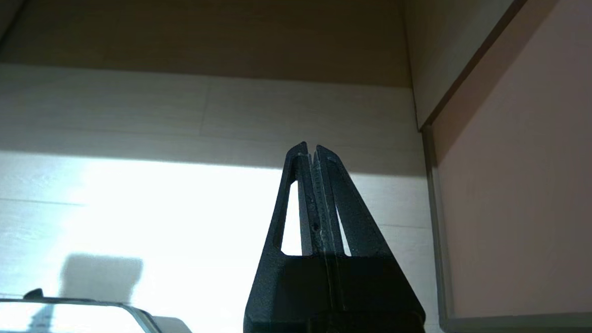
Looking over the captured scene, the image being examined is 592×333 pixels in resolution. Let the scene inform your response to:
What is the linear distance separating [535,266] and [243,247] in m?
0.510

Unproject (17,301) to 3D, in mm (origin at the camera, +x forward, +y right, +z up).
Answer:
(423, -370, -179)

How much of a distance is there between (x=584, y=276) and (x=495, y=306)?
17.3 centimetres

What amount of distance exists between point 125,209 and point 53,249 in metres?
0.164

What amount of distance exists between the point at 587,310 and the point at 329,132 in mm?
579

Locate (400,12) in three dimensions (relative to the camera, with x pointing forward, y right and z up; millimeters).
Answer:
(1022, 322, 476)

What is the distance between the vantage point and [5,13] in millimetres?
908

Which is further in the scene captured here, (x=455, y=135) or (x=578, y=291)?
(x=455, y=135)

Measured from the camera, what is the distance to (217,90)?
0.877m

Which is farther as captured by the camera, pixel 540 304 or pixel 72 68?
pixel 72 68

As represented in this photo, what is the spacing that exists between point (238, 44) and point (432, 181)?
0.643 meters

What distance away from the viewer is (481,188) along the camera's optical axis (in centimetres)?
58.4

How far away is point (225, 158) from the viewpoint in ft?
2.611

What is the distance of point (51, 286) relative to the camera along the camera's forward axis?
0.658m

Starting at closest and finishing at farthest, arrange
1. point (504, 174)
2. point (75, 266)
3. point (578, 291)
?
point (578, 291)
point (504, 174)
point (75, 266)

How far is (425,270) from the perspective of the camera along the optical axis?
27.74 inches

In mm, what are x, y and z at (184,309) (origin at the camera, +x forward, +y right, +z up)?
(653, -225, -288)

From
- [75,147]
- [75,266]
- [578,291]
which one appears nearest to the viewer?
[578,291]

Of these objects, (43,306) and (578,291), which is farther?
(43,306)

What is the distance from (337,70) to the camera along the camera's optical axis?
0.920m

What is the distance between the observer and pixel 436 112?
0.764 m

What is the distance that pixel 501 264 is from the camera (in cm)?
51.8

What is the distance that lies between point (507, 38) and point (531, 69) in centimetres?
9.1
